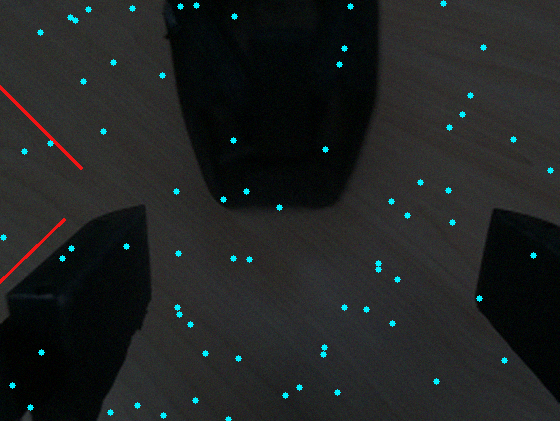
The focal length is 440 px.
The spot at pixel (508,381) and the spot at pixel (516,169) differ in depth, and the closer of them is the spot at pixel (508,381).
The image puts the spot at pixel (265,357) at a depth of 6.1 inches.
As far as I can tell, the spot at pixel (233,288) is 6.7 inches from the camera.
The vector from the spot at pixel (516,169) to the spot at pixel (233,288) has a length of 5.6 inches.
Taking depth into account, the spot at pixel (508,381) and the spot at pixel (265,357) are 3.2 inches apart.
